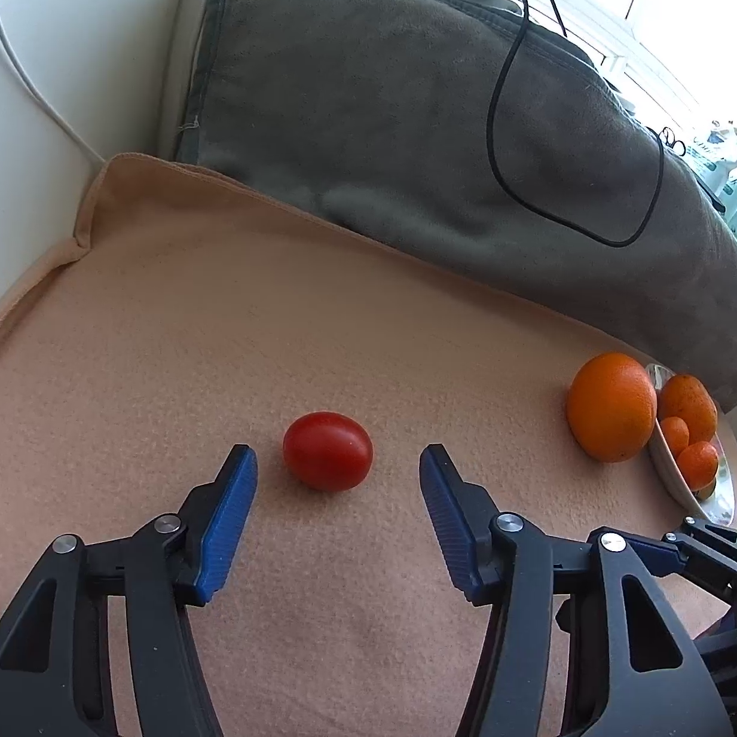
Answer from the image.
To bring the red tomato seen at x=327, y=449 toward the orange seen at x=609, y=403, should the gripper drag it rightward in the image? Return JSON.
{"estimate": "yes"}
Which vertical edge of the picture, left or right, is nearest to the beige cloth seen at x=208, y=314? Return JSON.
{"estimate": "left"}
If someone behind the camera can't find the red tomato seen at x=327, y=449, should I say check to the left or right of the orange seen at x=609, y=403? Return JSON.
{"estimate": "left"}
